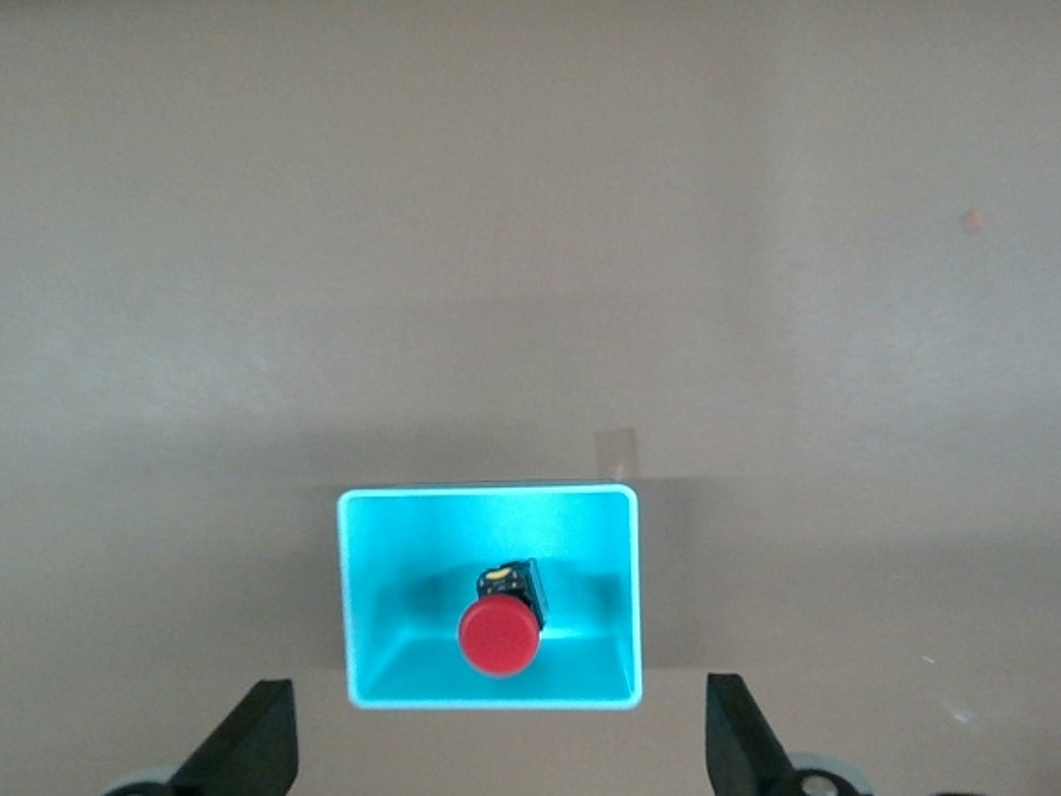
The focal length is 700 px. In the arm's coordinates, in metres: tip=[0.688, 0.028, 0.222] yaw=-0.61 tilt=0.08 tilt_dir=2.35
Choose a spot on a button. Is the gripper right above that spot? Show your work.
Button: at (500, 635)
Where the gripper would land: (564, 509)
Error right in the picture ~ -0.026 m
Error up in the picture ~ -0.046 m
Picture right, in the arm's axes = (cos(yaw), sin(yaw)) = (cos(-0.61), sin(-0.61)) = (0.820, -0.573)
Picture up, in the arm's axes = (-sin(yaw), cos(yaw)) = (0.573, 0.820)
Move = error right * picture right + error up * picture up = -0.026 * (0.820, -0.573) + (-0.046) * (0.573, 0.820) = (-0.048, -0.023) m
Target = tip + move = (0.688, 0.028) + (-0.048, -0.023) = (0.640, 0.005) m
Distance to move = sqrt((-0.048)**2 + (-0.023)**2) = 0.053 m
Lined up (within 0.02 m)? 0.053 >= 0.02, so no
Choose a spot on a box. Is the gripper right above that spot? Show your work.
Box: at (373, 603)
Where the gripper would land: (564, 509)
Error right in the picture ~ -0.099 m
Error up in the picture ~ -0.042 m
Picture right, in the arm's axes = (cos(yaw), sin(yaw)) = (cos(-0.61), sin(-0.61)) = (0.820, -0.573)
Picture up, in the arm's axes = (-sin(yaw), cos(yaw)) = (0.573, 0.820)
Move = error right * picture right + error up * picture up = -0.099 * (0.820, -0.573) + (-0.042) * (0.573, 0.820) = (-0.105, 0.022) m
Target = tip + move = (0.688, 0.028) + (-0.105, 0.022) = (0.583, 0.050) m
Distance to move = sqrt((-0.105)**2 + 0.022**2) = 0.107 m
Lined up (within 0.02 m)? 0.107 >= 0.02, so no
